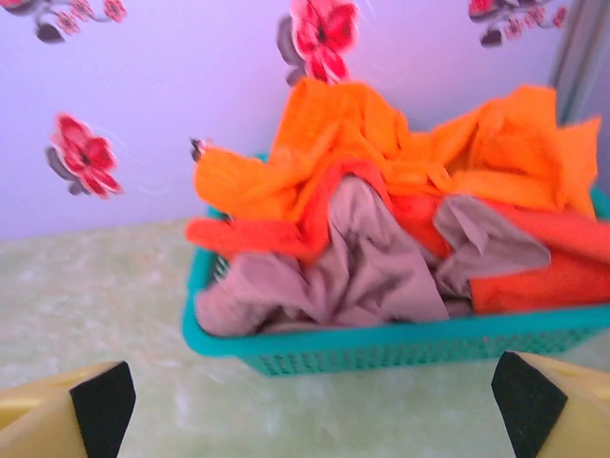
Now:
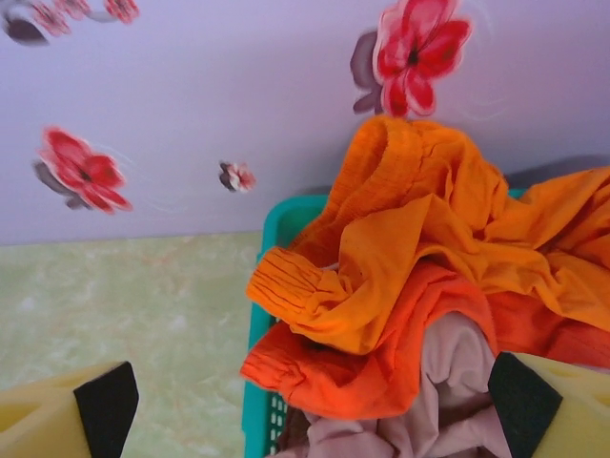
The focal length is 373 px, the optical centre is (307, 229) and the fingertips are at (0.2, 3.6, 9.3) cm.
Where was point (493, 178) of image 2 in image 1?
[392, 112]
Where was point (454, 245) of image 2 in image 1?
[361, 153]
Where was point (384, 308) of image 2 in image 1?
[296, 179]
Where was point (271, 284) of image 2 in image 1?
[209, 168]
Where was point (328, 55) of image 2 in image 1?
[259, 37]
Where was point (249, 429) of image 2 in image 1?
[192, 286]
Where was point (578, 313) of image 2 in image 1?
[469, 194]
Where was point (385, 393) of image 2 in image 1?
[298, 238]
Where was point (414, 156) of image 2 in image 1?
[330, 101]
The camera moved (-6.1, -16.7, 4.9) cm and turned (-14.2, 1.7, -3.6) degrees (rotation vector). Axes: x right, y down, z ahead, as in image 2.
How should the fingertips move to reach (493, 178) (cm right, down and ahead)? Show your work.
In image 1: (392, 112)
Lens distortion: small
With the camera's turn undone = (392, 112) rotated by (14.2, -1.7, 3.6) degrees = (401, 7)
Parallax in y = 7 - 178 = -171 px
Pixels from centre = 7 - 229 = -222 px
Depth = (focal length × move down - pixels from centre × move ahead) / parallax = (373 × (-16.7) - (-222) × 4.9) / (-171) = (-6229.1 - (-1087.8)) / (-171) = -5141.3 / (-171) = 30.1 cm
Right of the camera = (x - centre x) × depth / focal length = (493 - 307) × 30.1 / 373 = 15.0 cm
Down from the camera = (y - centre y) × depth / focal length = (178 - 229) × 30.1 / 373 = -4.1 cm
From the fingertips = (right, down, depth) - fingertips = (15.0, -4.1, 30.1) - (0.2, 3.6, 9.3) = (14.8, -7.7, 20.8) cm
Is that point where the fingertips would close? no
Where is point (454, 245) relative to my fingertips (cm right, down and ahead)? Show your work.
In image 1: (361, 153)
Lens distortion: small
With the camera's turn undone = (361, 153) rotated by (14.2, -1.7, 3.6) degrees = (362, 54)
Parallax in y = 54 - 245 = -191 px
Pixels from centre = 54 - 229 = -175 px
Depth = (focal length × move down - pixels from centre × move ahead) / parallax = (373 × (-16.7) - (-175) × 4.9) / (-191) = (-6229.1 - (-857.5)) / (-191) = -5371.6 / (-191) = 28.1 cm
Right of the camera = (x - centre x) × depth / focal length = (454 - 307) × 28.1 / 373 = 11.1 cm
Down from the camera = (y - centre y) × depth / focal length = (245 - 229) × 28.1 / 373 = 1.2 cm
From the fingertips = (right, down, depth) - fingertips = (11.1, 1.2, 28.1) - (0.2, 3.6, 9.3) = (10.9, -2.4, 18.8) cm
Is that point where the fingertips would close? no
